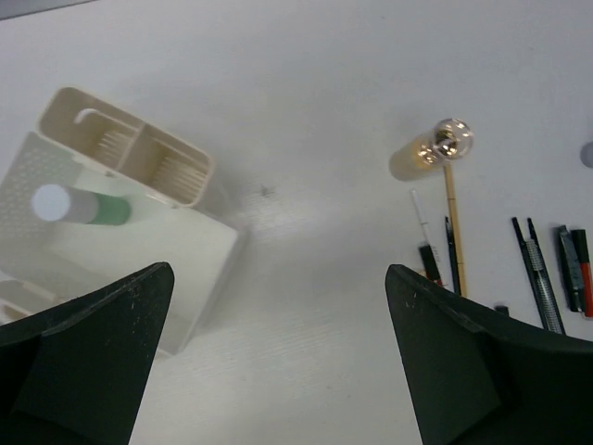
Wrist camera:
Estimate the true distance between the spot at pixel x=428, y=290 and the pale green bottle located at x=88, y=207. Approximately 29.6 cm.
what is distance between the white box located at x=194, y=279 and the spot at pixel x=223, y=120 It comes to 17.9 cm.
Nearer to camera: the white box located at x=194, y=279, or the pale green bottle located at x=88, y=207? The pale green bottle is closer to the camera.
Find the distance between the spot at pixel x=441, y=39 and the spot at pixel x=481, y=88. Somewhere around 7.3 cm.
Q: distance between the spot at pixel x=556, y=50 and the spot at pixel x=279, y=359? 47.8 cm
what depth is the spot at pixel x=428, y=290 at The spot at pixel x=428, y=290 sits about 10.8 cm away.
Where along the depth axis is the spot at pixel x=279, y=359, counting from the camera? I'd say 40.1 cm.
